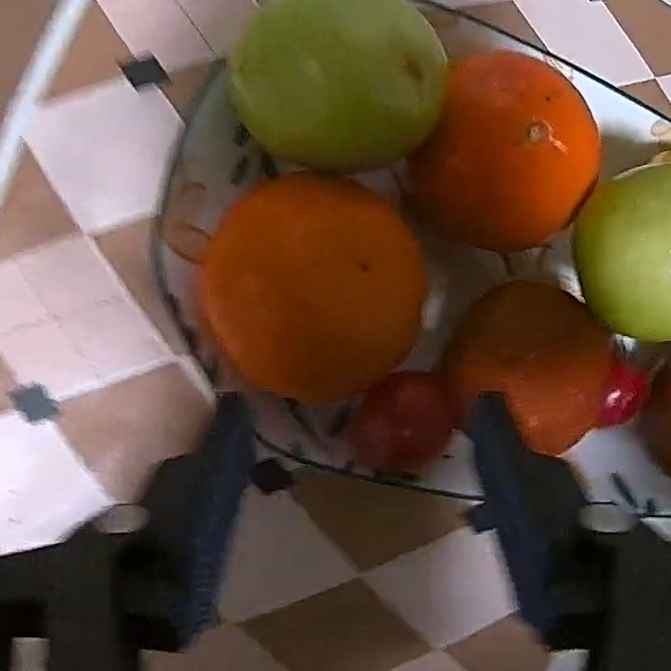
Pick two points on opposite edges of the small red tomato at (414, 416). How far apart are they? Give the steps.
Real size ~ 3.3 cm
Endpoints: (352, 455), (450, 395)
Size in the image = sqrt((450 - 352)**2 + (455 - 395)**2) = 115 px
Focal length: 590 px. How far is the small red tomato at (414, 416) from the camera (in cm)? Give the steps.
Distance from the camera = focal length * real size / size in the image = 590 * 3.3 / 115 = 16.9 cm
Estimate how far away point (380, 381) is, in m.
0.163
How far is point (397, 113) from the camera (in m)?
0.141
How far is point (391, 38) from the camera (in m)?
0.136
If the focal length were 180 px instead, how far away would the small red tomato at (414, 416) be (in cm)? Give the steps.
Distance from the camera = focal length * real size / size in the image = 180 * 3.3 / 115 = 5.2 cm
